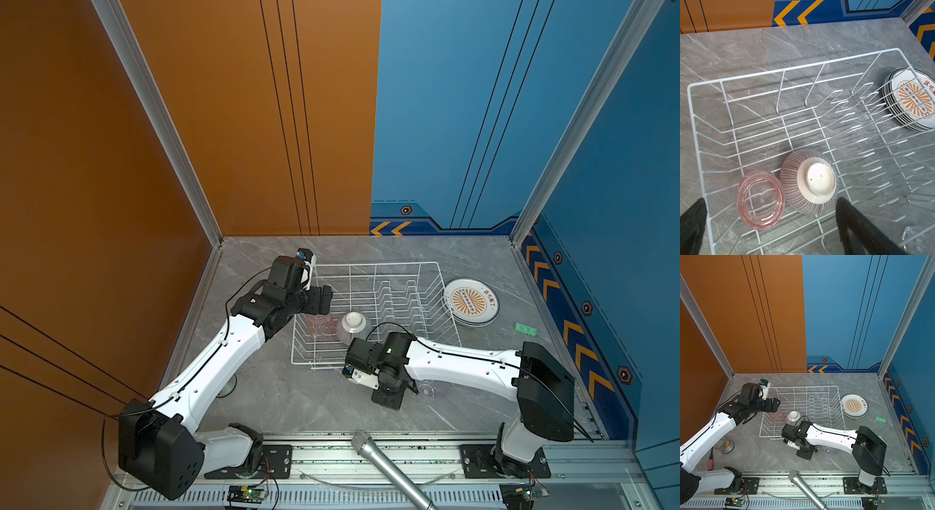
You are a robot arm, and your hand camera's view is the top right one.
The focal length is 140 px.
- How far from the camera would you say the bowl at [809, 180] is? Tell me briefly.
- Maybe 24 cm.
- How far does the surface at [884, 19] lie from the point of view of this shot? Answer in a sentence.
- Its depth is about 64 cm.
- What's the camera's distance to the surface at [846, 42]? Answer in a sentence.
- It's about 52 cm away.
